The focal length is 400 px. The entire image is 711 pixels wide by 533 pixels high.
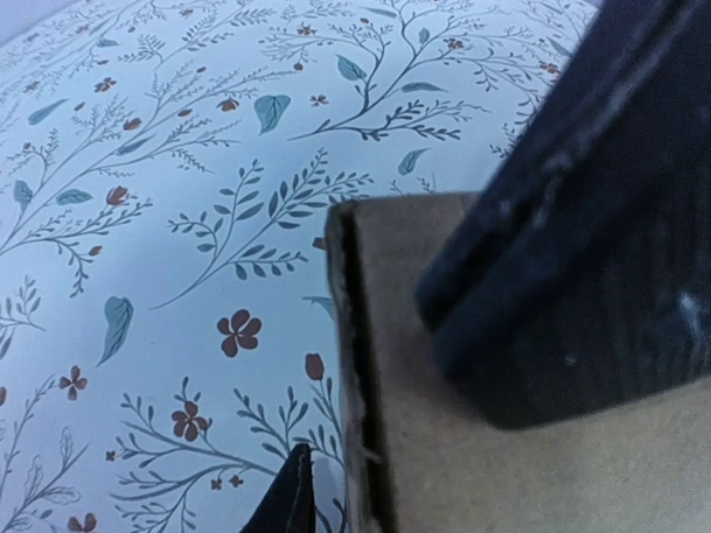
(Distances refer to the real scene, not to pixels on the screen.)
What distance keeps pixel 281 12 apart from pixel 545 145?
0.308 meters

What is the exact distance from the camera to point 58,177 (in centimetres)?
16.5

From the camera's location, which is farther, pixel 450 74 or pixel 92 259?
pixel 450 74

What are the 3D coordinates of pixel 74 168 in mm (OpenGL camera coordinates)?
(-148, 51, -169)

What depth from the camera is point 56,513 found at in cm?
9.3

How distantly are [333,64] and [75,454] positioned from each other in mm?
239

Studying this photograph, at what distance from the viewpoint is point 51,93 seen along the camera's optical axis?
20.3cm

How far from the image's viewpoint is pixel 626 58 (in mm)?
22

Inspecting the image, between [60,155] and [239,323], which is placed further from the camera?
[60,155]

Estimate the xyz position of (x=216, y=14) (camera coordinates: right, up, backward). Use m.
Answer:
(-0.110, 0.199, -0.258)

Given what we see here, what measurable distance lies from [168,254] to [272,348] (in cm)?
5.9

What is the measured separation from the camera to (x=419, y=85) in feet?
0.708

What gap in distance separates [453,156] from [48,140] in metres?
0.231

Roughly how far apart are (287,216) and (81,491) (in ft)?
0.439

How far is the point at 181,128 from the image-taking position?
185 mm

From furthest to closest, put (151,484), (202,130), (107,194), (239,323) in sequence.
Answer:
(202,130) → (107,194) → (239,323) → (151,484)

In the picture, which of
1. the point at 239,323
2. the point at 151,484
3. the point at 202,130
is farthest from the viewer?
the point at 202,130

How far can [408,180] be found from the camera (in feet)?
0.578

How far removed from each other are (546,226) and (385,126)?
0.182m

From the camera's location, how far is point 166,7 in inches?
10.53

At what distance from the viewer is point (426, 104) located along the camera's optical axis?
207 mm

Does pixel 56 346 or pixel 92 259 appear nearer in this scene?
pixel 56 346

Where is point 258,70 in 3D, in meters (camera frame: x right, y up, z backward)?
(-0.058, 0.118, -0.214)
